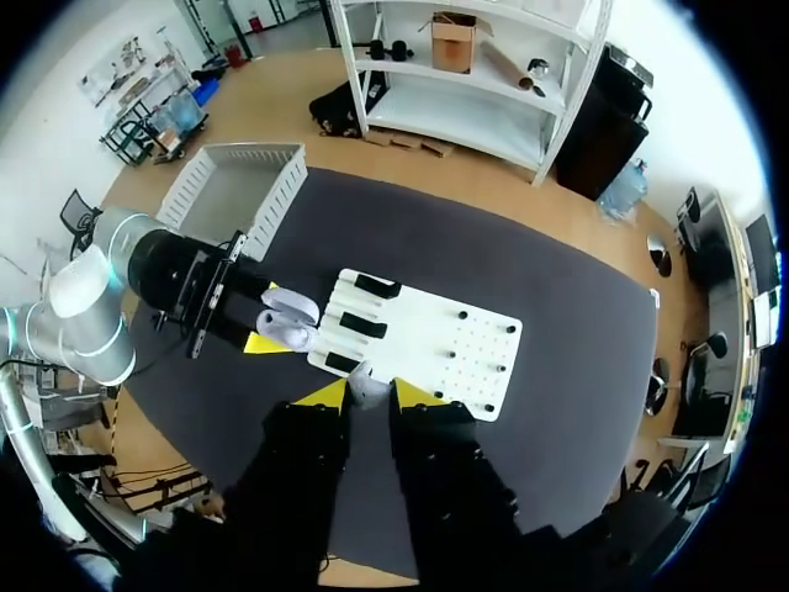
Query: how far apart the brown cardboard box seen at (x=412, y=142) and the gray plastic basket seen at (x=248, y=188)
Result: Looks like 1.221 m.
